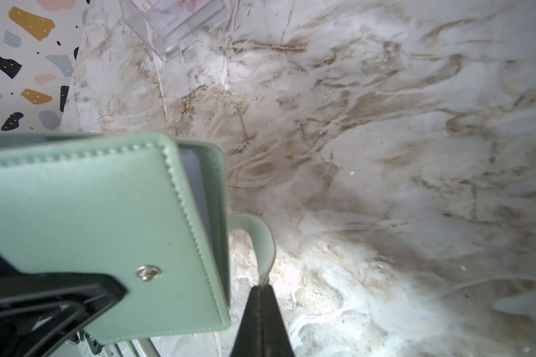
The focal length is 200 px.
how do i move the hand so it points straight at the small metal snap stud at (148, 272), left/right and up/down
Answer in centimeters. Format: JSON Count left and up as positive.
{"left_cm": 4.2, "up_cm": 2.3}
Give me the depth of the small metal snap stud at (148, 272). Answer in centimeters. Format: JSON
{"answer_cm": 7.8}
